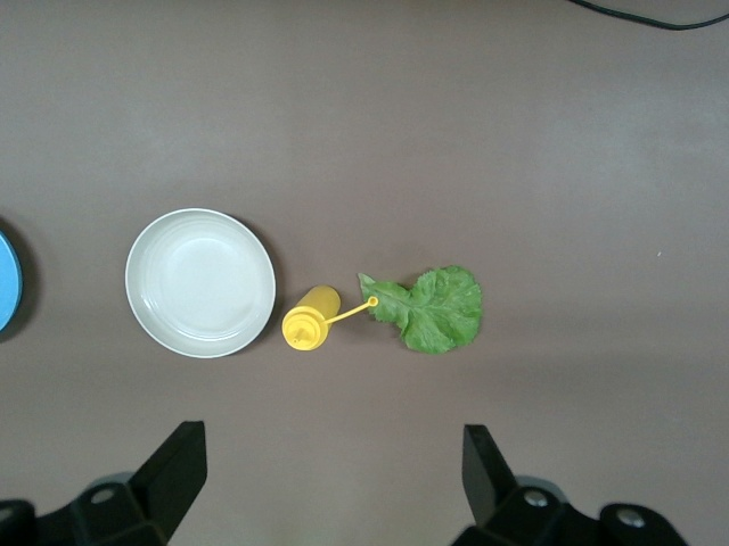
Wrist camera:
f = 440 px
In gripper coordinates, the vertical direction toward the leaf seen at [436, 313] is down.
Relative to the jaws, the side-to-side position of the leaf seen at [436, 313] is 10.4 centimeters right.
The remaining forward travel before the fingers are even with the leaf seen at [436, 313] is 40.7 centimeters.
